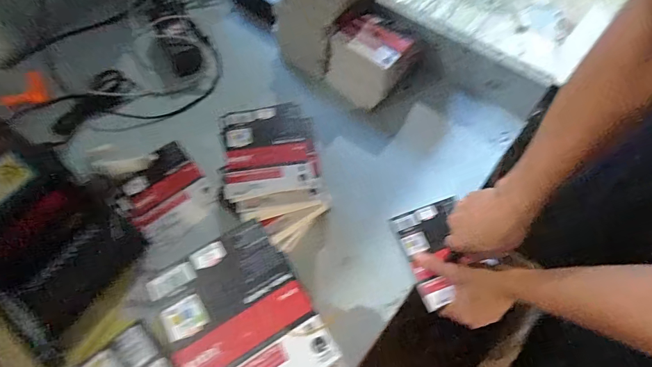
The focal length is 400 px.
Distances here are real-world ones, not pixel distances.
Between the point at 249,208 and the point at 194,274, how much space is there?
0.537ft

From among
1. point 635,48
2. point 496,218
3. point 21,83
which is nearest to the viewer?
point 635,48

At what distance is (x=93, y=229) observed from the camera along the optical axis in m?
0.511

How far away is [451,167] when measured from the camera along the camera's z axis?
0.611 meters

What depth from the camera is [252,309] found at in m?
0.297

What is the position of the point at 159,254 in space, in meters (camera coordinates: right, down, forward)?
(-0.222, 0.095, 0.532)

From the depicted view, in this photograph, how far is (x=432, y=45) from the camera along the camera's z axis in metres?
0.614

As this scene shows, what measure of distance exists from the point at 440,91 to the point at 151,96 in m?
0.473

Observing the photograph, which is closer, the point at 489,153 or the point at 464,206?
the point at 464,206

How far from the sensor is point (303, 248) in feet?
1.758

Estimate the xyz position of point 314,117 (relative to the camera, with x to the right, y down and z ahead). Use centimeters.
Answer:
(-1.9, -10.8, 65.2)

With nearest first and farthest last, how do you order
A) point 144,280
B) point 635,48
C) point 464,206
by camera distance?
1. point 635,48
2. point 464,206
3. point 144,280

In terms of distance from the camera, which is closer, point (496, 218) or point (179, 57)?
point (496, 218)

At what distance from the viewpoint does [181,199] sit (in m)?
0.564

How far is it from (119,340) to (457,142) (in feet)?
1.698

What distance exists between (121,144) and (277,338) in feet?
1.469

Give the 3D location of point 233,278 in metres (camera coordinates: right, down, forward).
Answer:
(-0.072, 0.074, 0.311)

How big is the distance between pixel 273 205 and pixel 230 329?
0.200 m

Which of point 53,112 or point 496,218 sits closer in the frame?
point 496,218

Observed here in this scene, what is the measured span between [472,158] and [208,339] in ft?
1.548

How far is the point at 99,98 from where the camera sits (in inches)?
25.37

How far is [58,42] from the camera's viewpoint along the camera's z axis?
708 mm

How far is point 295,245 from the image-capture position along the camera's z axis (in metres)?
0.537
